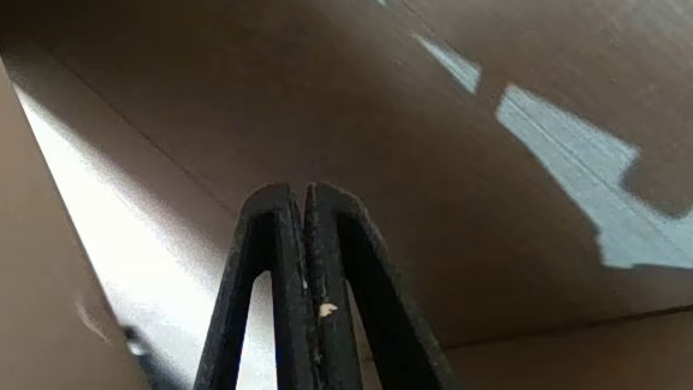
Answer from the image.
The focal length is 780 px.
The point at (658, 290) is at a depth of 175 mm.
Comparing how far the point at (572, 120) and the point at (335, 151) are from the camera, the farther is the point at (335, 151).
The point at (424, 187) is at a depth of 209 mm.
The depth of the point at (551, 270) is 198 mm.
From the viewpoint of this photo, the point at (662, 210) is 155 mm away.
